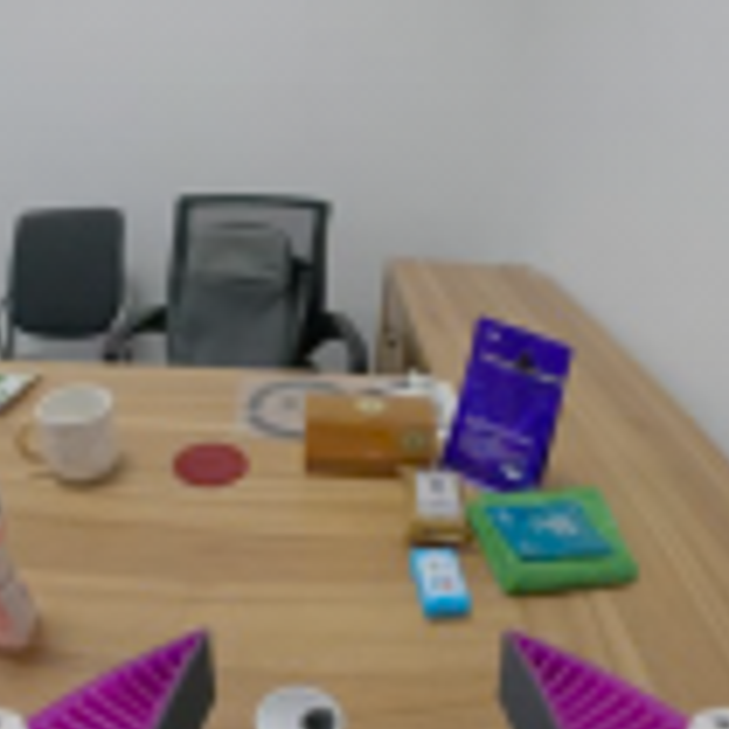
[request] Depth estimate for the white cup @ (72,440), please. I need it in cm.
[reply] 60.1 cm
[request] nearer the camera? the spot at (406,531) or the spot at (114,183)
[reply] the spot at (406,531)
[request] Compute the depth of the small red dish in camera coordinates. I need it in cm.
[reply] 72.4 cm
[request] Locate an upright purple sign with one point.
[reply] (510,406)
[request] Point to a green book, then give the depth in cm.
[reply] (572,572), 54.9 cm
